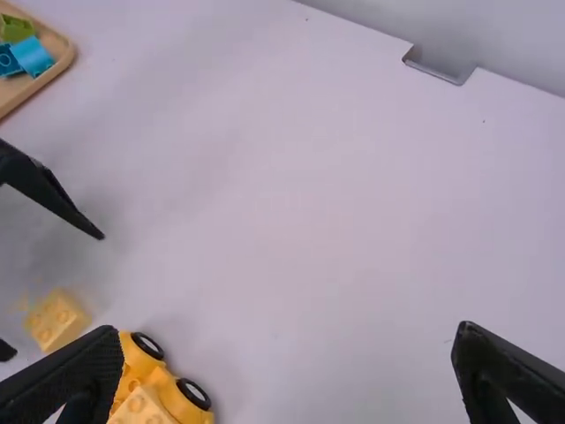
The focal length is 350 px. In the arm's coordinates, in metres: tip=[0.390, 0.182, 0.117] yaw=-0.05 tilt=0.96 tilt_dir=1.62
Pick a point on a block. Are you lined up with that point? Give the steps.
Block: at (57, 320)
Spot straight below the gripper: (319, 377)
Gap right in the image ≈ -0.189 m
Gap up in the image ≈ 0.039 m
Image right, in the arm's axes = (cos(yaw), sin(yaw)) = (cos(-0.05), sin(-0.05)) = (0.999, -0.050)
Image up, in the arm's axes = (-sin(yaw), cos(yaw)) = (0.050, 0.999)
Move = gap right × image right + gap up × image up = -0.189 × (0.999, -0.050) + 0.039 × (0.050, 0.999) = (-0.187, 0.048) m
New position = tip + move = (0.390, 0.182) + (-0.187, 0.048) = (0.203, 0.230) m
Length of the move = √((-0.187)² + 0.048²) = 0.193 m
Lined up (within 0.02 m)? 0.193 ≥ 0.02, so no
